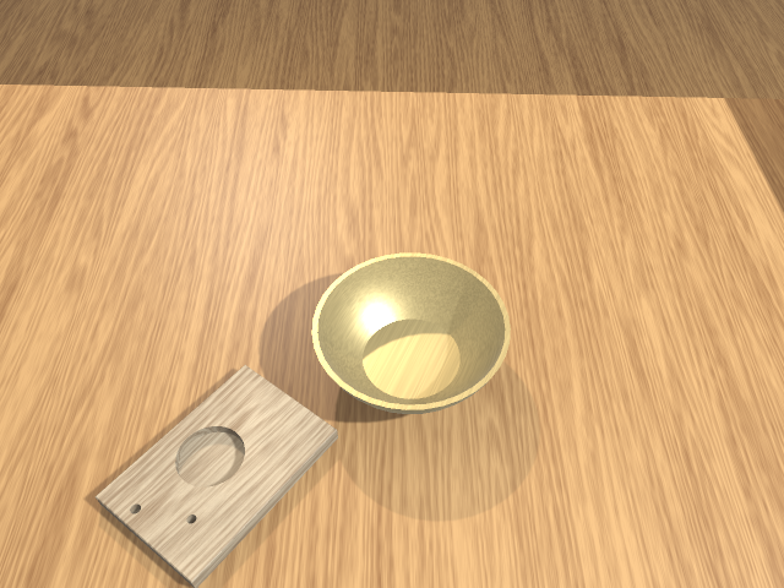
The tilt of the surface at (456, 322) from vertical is 49°.
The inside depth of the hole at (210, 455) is 6 mm.
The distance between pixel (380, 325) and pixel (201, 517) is 144 mm.
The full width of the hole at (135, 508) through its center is 5 mm.
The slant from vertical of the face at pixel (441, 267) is 21°.
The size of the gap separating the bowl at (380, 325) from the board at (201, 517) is 20 mm.
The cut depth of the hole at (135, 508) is 6 mm.
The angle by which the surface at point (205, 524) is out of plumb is 90°.
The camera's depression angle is 50°.
